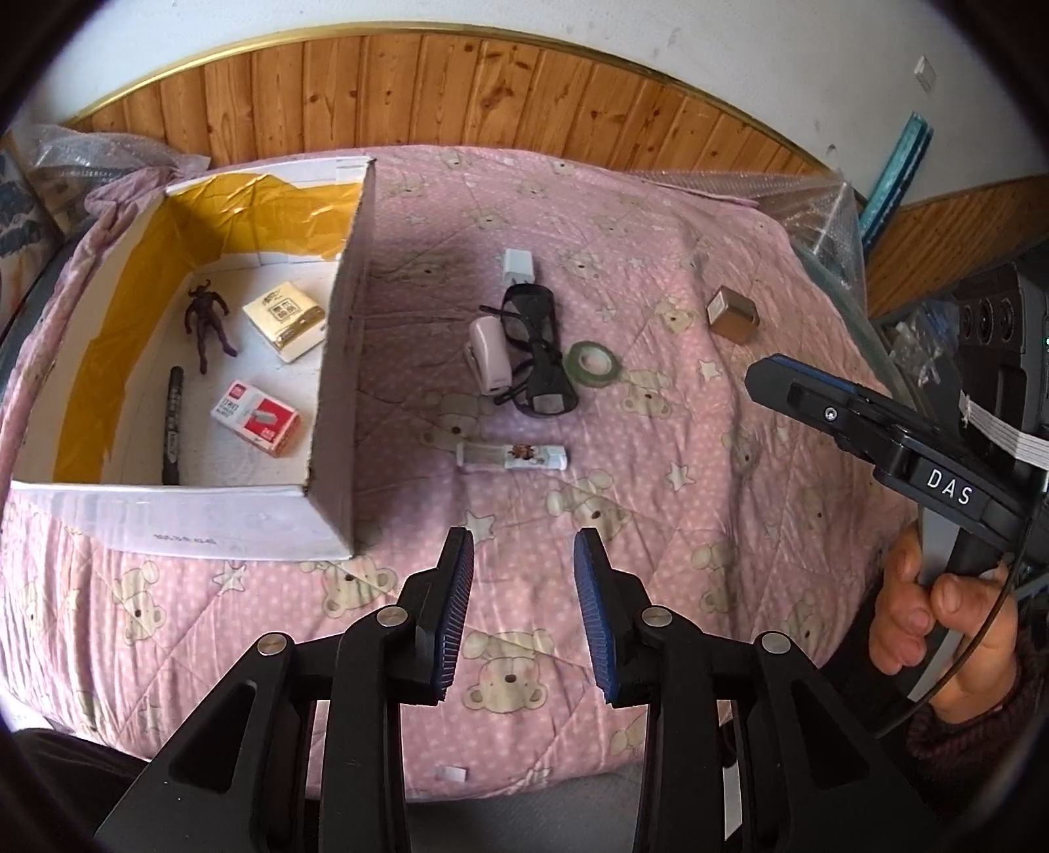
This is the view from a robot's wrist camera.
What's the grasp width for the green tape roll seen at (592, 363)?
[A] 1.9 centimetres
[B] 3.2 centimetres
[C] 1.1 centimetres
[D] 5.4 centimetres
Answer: [D]
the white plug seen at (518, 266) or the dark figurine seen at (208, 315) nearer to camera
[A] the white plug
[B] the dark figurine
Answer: [B]
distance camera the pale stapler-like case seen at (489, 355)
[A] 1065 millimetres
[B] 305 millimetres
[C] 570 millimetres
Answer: [B]
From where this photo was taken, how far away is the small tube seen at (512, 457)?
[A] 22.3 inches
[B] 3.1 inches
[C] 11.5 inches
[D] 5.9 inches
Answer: [C]
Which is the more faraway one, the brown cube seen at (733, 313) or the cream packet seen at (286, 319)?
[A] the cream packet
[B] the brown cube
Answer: [B]
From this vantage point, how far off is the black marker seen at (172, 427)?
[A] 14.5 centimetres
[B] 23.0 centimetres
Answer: [B]
